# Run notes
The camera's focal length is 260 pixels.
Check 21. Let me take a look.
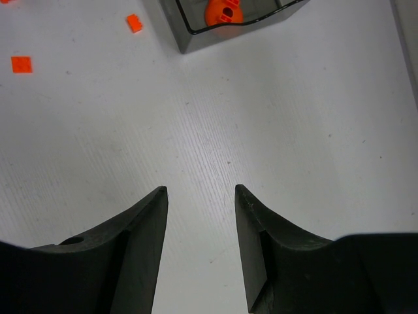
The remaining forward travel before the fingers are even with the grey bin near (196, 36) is 17 cm.
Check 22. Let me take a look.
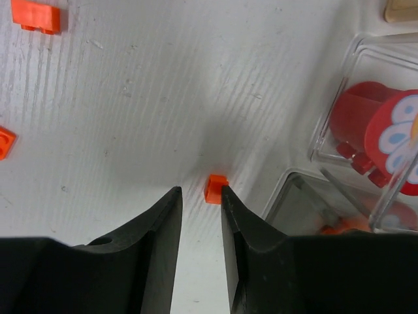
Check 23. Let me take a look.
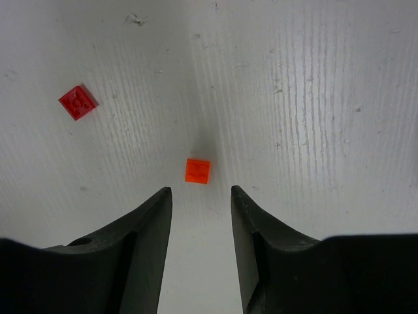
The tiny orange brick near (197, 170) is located 3 cm from the end effector's fingertips.
